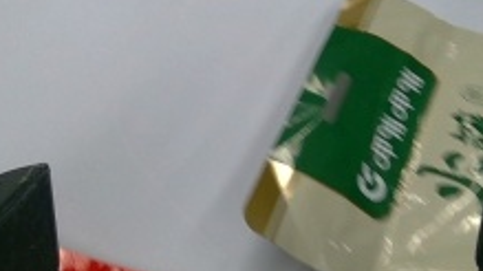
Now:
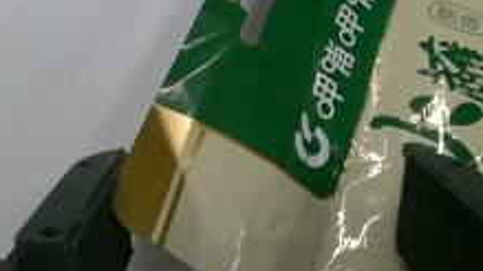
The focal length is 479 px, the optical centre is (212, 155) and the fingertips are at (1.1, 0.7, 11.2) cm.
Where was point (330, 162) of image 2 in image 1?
[385, 197]
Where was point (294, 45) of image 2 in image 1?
[360, 120]
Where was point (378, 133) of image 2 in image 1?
[421, 178]
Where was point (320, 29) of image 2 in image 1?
[379, 109]
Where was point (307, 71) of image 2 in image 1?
[369, 137]
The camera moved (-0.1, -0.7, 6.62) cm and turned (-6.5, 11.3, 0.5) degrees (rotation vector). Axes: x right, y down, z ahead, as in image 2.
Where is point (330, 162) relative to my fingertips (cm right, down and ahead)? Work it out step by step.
In image 1: (385, 197)
Lens distortion: small
Without the rotation = (385, 197) rotated by (6.5, -11.3, -0.5) degrees = (284, 141)
Parallax in x = 284 - 330 = -46 px
Pixels from centre = 284 - 212 = 72 px
Depth = (focal length × move right - pixels from centre × move ahead) / parallax = (479 × (-0.1) - 72 × 6.62) / (-46) = (-47.9 - 476.64) / (-46) = -524.54 / (-46) = 11.4 cm
Right of the camera = (x - centre x) × depth / focal length = (330 - 212) × 11.4 / 479 = 2.8 cm
Down from the camera = (y - centre y) × depth / focal length = (162 - 155) × 11.4 / 479 = 0.2 cm
From the fingertips = (right, down, depth) - fingertips = (2.8, 0.2, 11.4) - (1.1, 0.7, 11.2) = (1.7, -0.5, 0.2) cm
If I closed now, would that point be between the fingertips? yes
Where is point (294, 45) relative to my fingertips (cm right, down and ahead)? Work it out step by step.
In image 1: (360, 120)
Lens distortion: small
Without the rotation = (360, 120) rotated by (6.5, -11.3, -0.5) degrees = (262, 66)
Parallax in x = 262 - 294 = -32 px
Pixels from centre = 262 - 212 = 50 px
Depth = (focal length × move right - pixels from centre × move ahead) / parallax = (479 × (-0.1) - 50 × 6.62) / (-32) = (-47.9 - 331) / (-32) = -378.9 / (-32) = 11.8 cm
Right of the camera = (x - centre x) × depth / focal length = (294 - 212) × 11.8 / 479 = 2.0 cm
Down from the camera = (y - centre y) × depth / focal length = (45 - 155) × 11.8 / 479 = -2.7 cm
From the fingertips = (right, down, depth) - fingertips = (2.0, -2.7, 11.8) - (1.1, 0.7, 11.2) = (0.9, -3.4, 0.6) cm
If I closed now, would that point be between the fingertips? no
